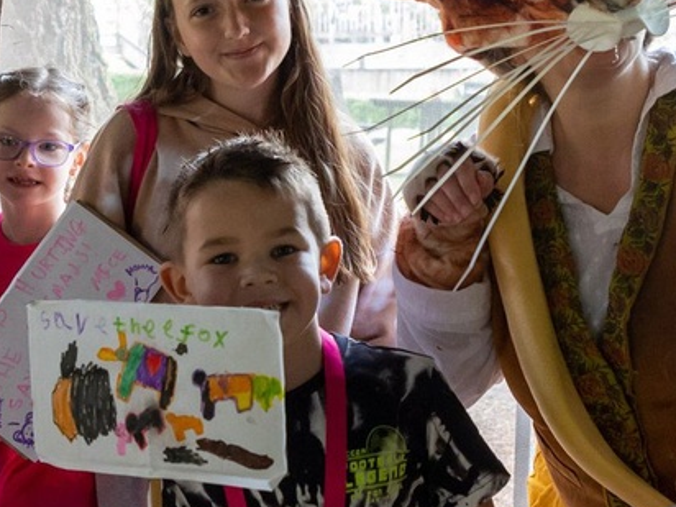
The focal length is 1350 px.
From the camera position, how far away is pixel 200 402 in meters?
1.23

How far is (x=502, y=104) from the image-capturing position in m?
1.60

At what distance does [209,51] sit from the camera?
1.94 metres

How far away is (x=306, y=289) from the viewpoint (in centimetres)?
152

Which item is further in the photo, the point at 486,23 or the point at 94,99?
the point at 94,99

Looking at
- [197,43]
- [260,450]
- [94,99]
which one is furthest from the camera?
[94,99]

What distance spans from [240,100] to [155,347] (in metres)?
0.85

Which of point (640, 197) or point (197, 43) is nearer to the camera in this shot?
point (640, 197)

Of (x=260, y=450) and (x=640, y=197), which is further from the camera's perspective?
(x=640, y=197)

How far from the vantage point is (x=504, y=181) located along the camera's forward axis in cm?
160

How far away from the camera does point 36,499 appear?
209cm

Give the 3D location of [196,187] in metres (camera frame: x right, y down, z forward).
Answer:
(-0.17, -0.08, 1.57)

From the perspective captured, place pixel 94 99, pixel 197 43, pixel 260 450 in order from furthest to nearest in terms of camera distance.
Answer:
pixel 94 99, pixel 197 43, pixel 260 450

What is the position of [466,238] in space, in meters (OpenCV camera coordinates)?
(0.15, -0.02, 1.57)

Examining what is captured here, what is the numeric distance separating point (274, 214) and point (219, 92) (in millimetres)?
579

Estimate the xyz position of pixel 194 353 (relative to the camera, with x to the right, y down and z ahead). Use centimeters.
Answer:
(-13, 9, 122)

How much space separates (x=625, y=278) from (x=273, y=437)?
544mm

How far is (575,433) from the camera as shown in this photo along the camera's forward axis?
1564 mm

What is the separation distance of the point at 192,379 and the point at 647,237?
606 millimetres

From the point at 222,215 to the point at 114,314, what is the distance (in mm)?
289

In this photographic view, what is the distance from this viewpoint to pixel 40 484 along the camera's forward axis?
82.4 inches

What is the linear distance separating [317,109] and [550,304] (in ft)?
1.90

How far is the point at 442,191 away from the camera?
1548 mm
